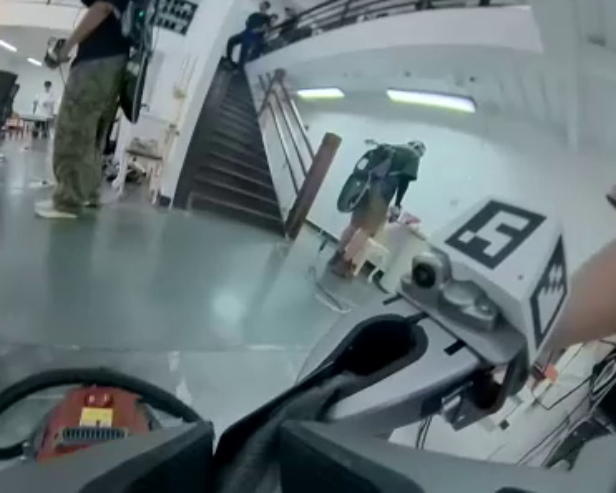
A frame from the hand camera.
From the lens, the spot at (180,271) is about 114.7 centimetres away.
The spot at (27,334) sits 39.2 centimetres from the camera.
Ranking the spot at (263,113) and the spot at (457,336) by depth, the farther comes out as the spot at (263,113).
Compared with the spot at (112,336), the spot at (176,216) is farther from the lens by 131.9 centimetres.
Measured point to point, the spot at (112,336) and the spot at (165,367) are 20.8 centimetres apart.
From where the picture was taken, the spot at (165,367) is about 59.9 centimetres away.
